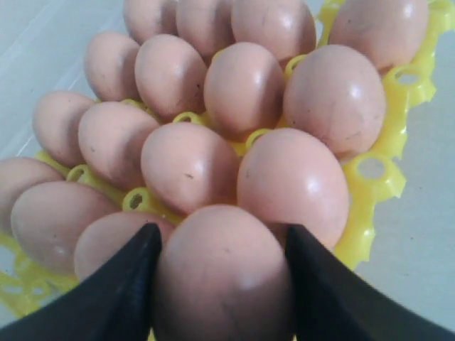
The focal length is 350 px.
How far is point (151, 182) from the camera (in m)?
0.157
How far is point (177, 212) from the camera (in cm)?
15.9
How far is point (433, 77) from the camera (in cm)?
20.2
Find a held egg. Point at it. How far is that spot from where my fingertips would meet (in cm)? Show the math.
Where the fingertips would meet: pixel (225, 250), depth ≈ 12.0 cm
Held egg: pixel (220, 278), depth ≈ 8.7 cm
Ahead = object depth - fingertip depth = 8.7 - 12.0 = -3.3 cm
Right of the fingertips ≈ -0.1 cm
Down from the fingertips ≈ -0.2 cm
Straight-line distance = sqrt(ahead^2 + right^2 + down^2) = sqrt((-3.3)^2 + (-0.1)^2 + (-0.2)^2) = 3.3 cm
